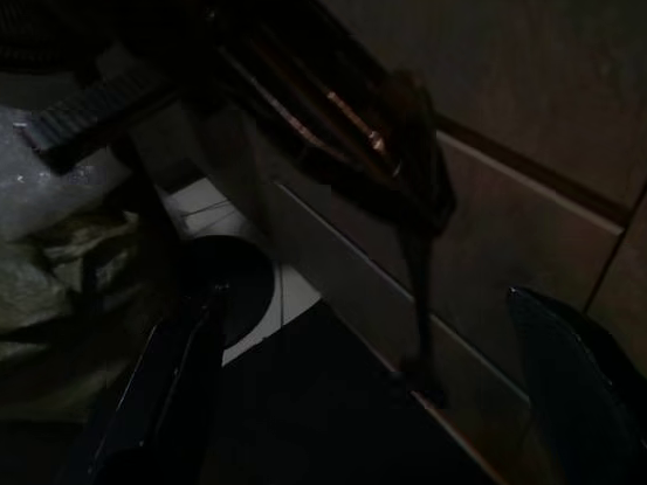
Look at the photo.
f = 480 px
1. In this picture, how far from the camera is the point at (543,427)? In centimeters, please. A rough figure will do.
About 9 centimeters from the camera.
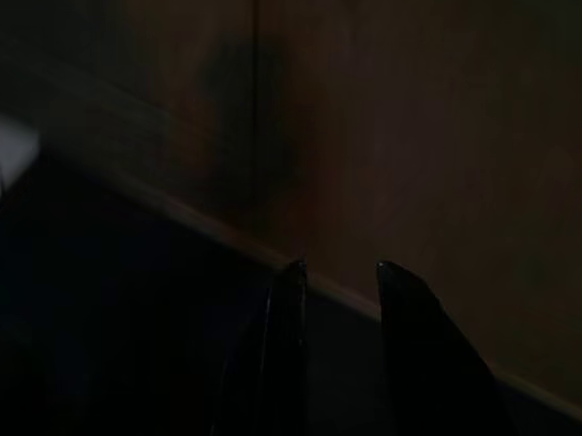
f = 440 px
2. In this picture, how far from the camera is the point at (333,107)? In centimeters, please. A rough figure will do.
About 31 centimeters from the camera.
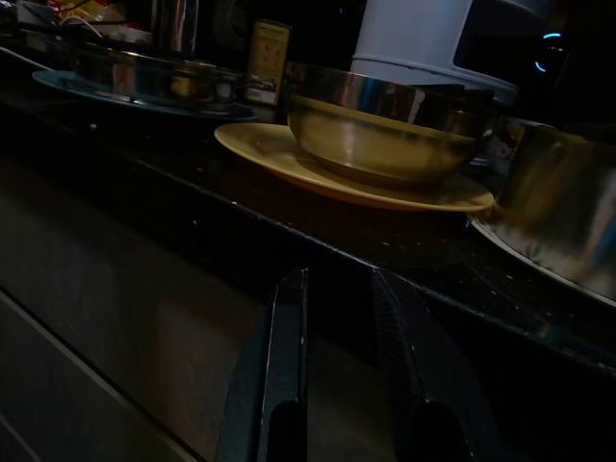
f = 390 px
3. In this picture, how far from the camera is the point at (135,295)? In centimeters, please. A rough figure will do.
About 32 centimeters from the camera.
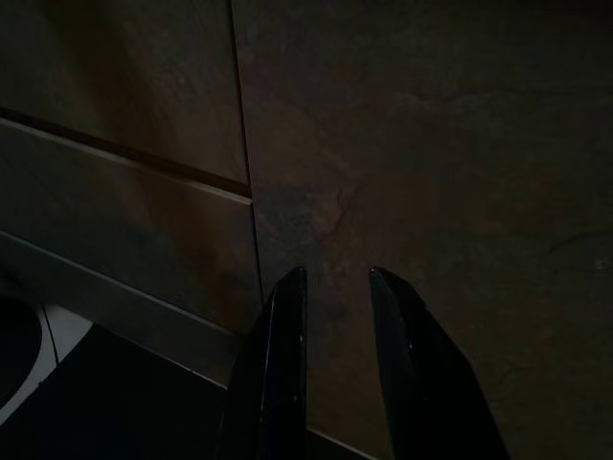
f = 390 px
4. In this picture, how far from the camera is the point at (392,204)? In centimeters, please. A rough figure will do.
About 23 centimeters from the camera.
